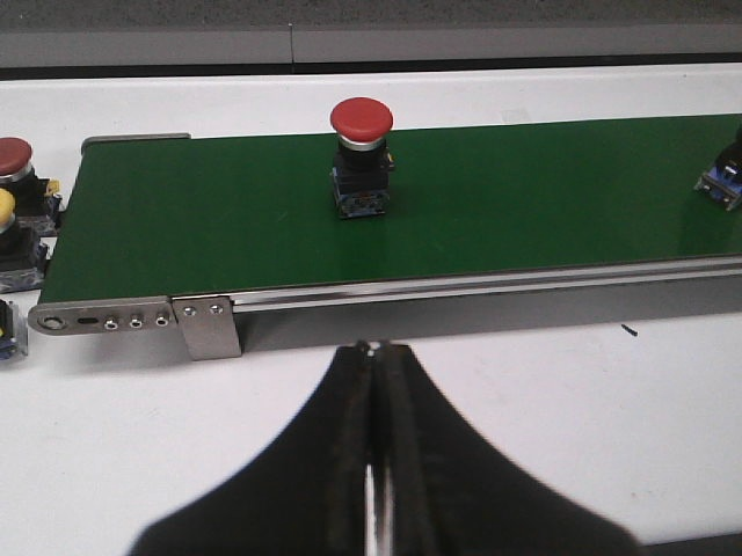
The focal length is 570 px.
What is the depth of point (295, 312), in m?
0.428
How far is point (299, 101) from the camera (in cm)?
59.9
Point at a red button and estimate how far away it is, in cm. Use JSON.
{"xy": [362, 118], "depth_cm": 34.8}
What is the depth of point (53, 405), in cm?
37.1
